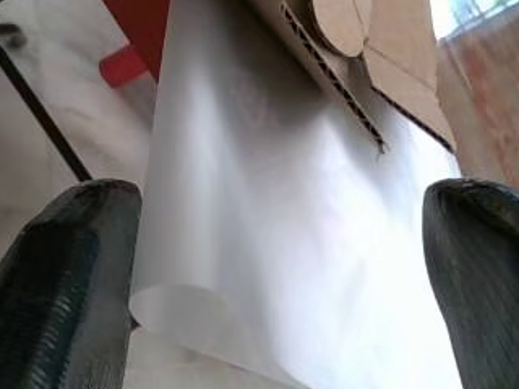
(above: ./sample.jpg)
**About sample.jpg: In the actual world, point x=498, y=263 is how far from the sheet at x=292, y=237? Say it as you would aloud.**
five centimetres

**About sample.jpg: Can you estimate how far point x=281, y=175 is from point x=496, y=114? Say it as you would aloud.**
twenty centimetres

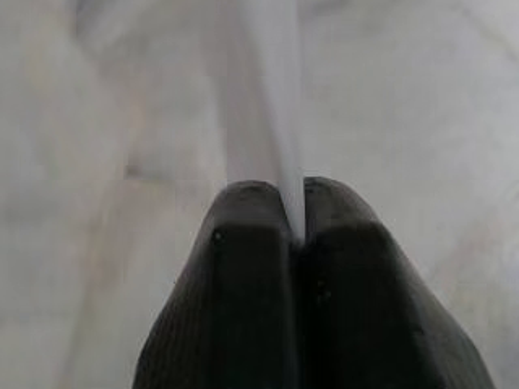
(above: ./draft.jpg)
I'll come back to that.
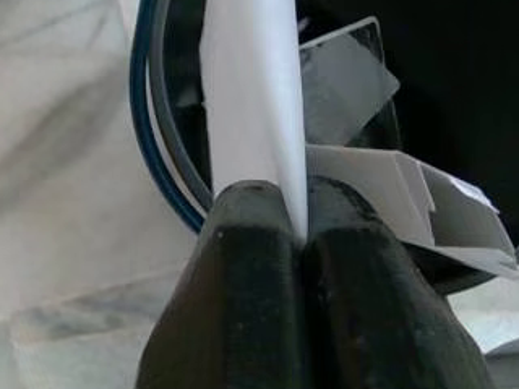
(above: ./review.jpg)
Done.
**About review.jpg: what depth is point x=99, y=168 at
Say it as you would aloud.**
sixty-five centimetres

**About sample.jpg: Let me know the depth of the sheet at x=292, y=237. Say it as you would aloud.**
twelve centimetres

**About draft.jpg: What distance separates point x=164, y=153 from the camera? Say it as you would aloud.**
sixty-six centimetres

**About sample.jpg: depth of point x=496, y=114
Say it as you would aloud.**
twenty-nine centimetres

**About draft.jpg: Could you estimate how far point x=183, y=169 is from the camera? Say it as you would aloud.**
sixty-six centimetres

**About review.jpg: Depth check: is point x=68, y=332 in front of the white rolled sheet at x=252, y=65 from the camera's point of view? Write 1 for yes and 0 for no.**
0

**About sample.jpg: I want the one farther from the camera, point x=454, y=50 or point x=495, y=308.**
point x=454, y=50

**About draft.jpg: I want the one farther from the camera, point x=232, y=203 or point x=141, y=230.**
point x=141, y=230

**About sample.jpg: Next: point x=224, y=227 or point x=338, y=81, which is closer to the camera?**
point x=224, y=227

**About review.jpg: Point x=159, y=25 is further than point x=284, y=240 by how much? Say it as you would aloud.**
thirty centimetres

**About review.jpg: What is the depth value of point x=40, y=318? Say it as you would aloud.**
sixty-three centimetres

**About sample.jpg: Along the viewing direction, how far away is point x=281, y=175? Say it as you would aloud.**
twelve centimetres

